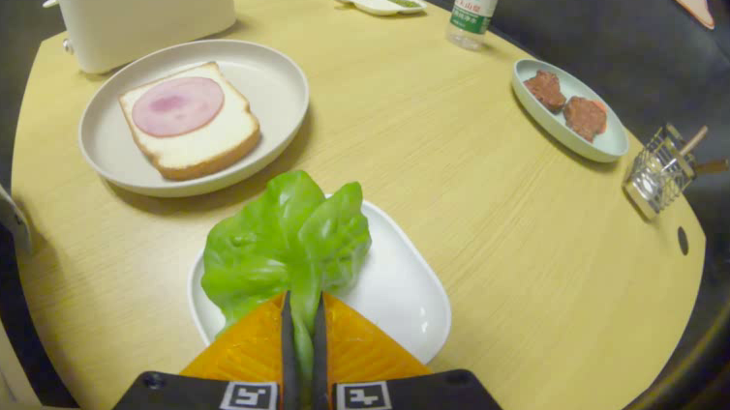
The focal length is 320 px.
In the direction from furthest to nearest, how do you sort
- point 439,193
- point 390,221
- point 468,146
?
point 468,146, point 439,193, point 390,221

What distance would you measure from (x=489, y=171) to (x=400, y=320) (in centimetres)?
17.0

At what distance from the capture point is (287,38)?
0.349 meters

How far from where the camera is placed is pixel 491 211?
24.4cm

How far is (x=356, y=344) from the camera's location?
0.335ft

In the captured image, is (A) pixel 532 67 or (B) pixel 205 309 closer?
(B) pixel 205 309

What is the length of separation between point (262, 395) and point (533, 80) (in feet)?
1.557

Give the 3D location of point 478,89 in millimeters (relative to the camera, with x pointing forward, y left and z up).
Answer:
(352, -147, 158)

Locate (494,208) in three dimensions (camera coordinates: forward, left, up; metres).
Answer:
(0.247, -0.107, -0.005)

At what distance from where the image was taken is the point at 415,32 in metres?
0.421

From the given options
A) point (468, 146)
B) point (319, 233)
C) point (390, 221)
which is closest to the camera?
point (319, 233)

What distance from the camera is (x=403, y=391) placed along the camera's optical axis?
0.070 meters

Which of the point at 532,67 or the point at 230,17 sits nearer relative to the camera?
the point at 230,17

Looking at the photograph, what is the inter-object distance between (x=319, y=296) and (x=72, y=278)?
0.176m

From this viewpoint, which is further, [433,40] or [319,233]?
[433,40]

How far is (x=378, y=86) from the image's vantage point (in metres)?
0.314

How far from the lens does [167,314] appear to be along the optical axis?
0.153m

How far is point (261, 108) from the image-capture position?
250 millimetres

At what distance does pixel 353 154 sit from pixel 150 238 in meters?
0.171

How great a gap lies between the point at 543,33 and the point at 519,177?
502mm

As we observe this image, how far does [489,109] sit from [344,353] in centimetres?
33.0

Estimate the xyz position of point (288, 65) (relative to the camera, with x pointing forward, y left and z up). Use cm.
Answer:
(25.8, 6.7, 14.7)

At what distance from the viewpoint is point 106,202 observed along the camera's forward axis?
0.590ft
